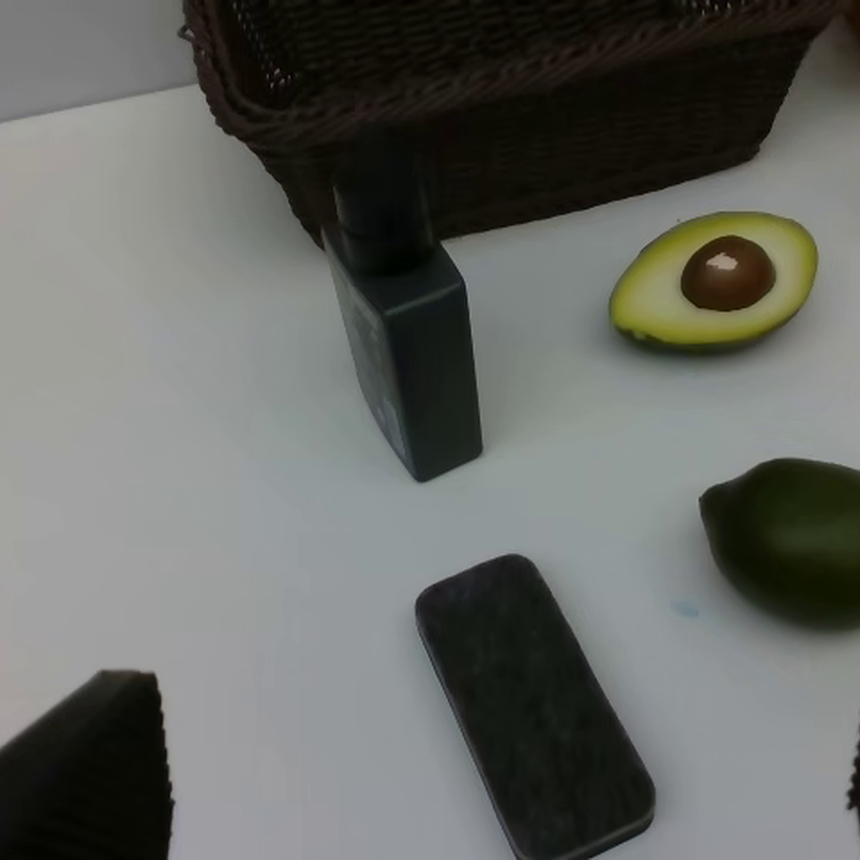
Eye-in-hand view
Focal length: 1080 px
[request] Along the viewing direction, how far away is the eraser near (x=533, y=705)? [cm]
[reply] Approximately 38.6 cm.
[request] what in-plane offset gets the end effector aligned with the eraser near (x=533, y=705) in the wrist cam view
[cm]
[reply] 1.7 cm right and 16.3 cm down.
